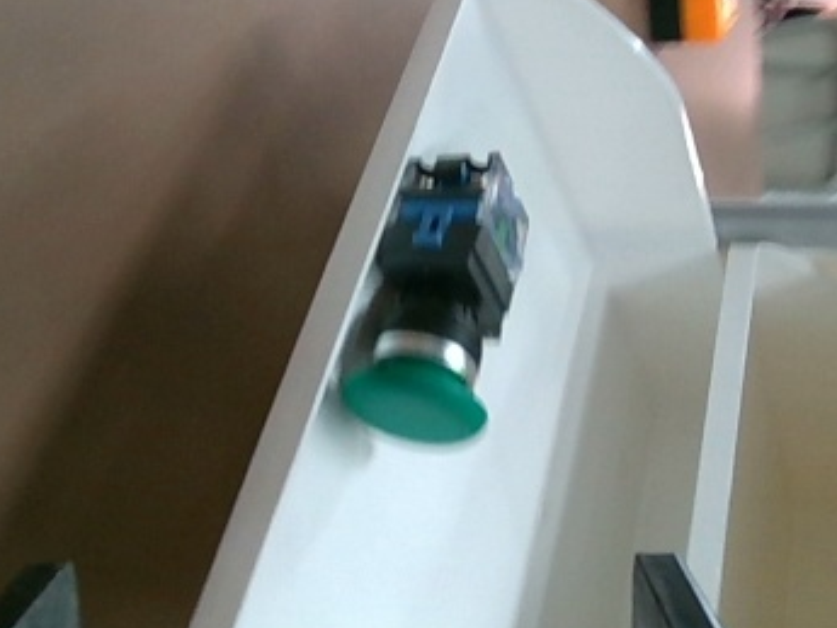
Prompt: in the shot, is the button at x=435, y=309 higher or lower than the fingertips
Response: Higher.

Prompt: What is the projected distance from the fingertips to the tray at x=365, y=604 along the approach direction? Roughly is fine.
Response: ~11 cm.

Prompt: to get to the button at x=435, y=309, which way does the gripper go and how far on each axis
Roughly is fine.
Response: 1 cm to the right / 3 cm up / 9 cm forward.

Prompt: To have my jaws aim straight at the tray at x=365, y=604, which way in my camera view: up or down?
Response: Down.

